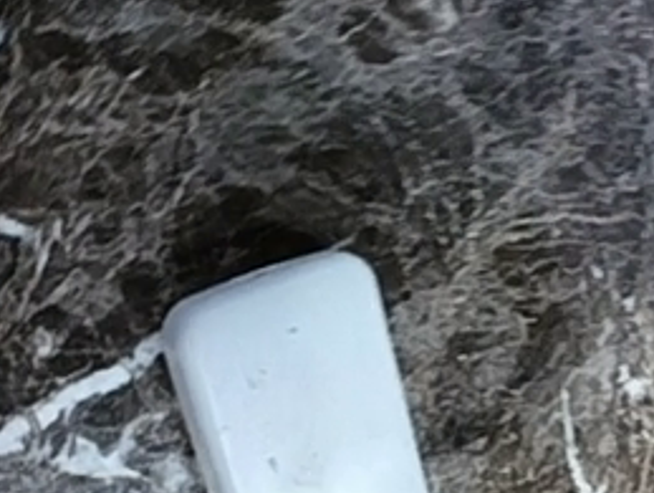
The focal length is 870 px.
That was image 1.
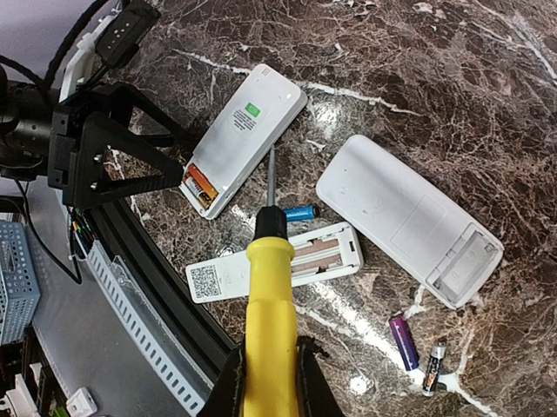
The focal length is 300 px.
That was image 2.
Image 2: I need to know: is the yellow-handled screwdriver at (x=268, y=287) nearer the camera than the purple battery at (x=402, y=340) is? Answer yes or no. yes
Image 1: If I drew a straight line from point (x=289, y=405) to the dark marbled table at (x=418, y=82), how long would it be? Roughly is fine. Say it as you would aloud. ninety-nine millimetres
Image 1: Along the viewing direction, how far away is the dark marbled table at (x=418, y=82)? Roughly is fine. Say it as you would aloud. two hundred thirty-nine millimetres
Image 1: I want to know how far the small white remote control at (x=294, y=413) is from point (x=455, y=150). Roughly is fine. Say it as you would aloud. ninety-four millimetres
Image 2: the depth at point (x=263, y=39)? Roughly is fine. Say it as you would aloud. two hundred fifty millimetres
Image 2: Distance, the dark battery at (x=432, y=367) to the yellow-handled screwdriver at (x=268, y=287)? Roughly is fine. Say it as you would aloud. one hundred fifty-eight millimetres
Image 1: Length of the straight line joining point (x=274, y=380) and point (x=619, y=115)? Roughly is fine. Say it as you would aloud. one hundred sixty-five millimetres
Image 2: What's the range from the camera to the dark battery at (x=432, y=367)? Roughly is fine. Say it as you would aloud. one hundred sixty-seven millimetres
